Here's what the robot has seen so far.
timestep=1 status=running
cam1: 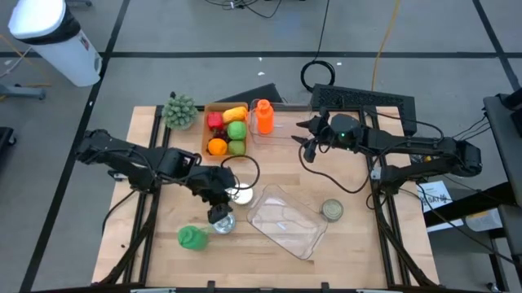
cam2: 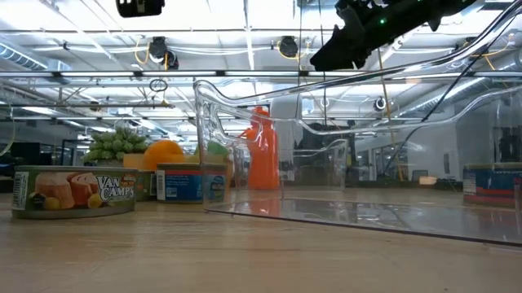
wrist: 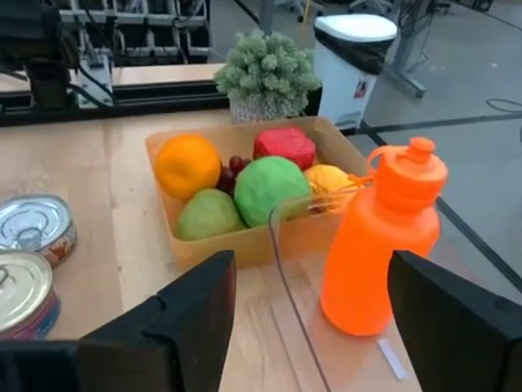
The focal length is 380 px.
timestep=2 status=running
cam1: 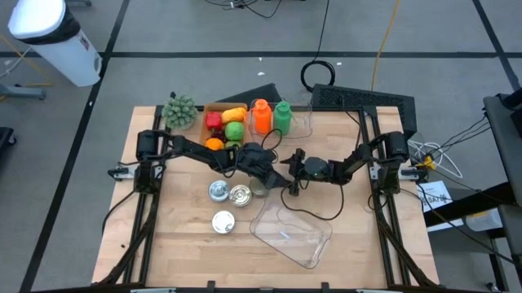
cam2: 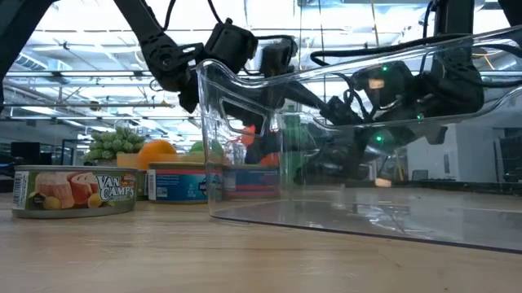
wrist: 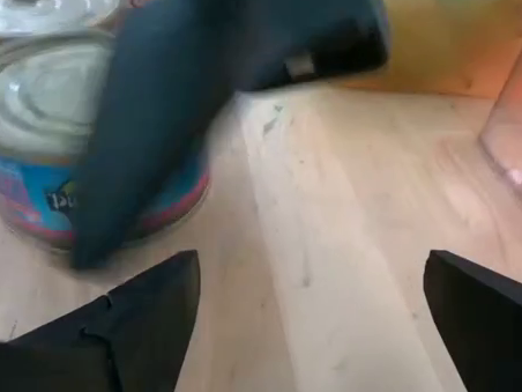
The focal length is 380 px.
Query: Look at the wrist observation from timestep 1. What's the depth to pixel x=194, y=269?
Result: I'd estimate 0.091 meters.
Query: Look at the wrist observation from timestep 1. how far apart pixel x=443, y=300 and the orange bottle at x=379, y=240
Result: Roughly 0.212 meters in a straight line.
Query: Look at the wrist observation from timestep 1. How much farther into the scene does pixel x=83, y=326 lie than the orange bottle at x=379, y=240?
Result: Pixel x=83, y=326 is 0.061 meters farther back.
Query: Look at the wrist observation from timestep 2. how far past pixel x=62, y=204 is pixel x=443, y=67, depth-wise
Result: Roughly 0.109 meters.
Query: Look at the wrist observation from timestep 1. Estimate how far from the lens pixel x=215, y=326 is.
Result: Roughly 0.082 meters.
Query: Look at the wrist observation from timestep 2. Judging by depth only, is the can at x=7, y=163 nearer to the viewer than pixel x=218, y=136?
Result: Yes.
